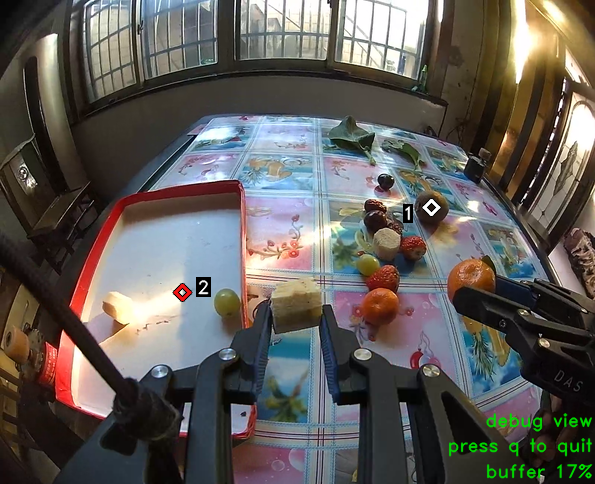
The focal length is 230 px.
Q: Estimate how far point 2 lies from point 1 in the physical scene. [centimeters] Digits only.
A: 32.4
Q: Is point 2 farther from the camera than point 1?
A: no
